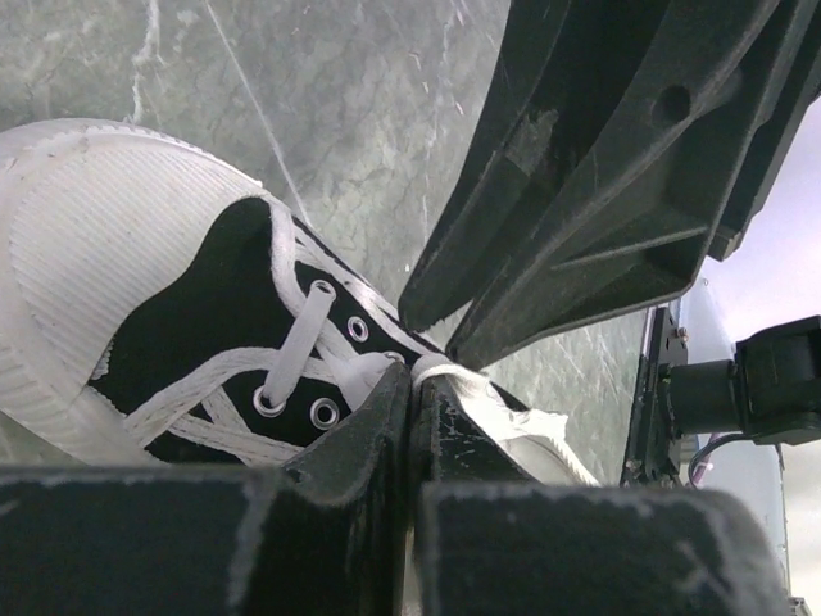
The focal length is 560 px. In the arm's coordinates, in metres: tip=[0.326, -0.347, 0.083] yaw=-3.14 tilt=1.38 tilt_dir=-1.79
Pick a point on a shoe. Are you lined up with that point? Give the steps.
Shoe: pixel (134, 302)
Going straight down, the gripper lands at: (421, 376)
Gap right in the picture ≈ -0.062 m
Gap up in the picture ≈ 0.010 m
Picture right, in the arm's axes = (cos(yaw), sin(yaw)) = (cos(-3.14), sin(-3.14)) = (-1.000, -0.002)
Picture up, in the arm's axes = (-sin(yaw), cos(yaw)) = (0.002, -1.000)
Move = gap right × picture right + gap up × picture up = -0.062 × (-1.000, -0.002) + 0.010 × (0.002, -1.000) = (0.062, -0.010) m
New position = tip + move = (0.326, -0.347) + (0.062, -0.010) = (0.388, -0.357) m
Length of the move = √(0.062² + (-0.010)²) = 0.063 m
Lined up (within 0.02 m)? 0.063 ≥ 0.02, so no
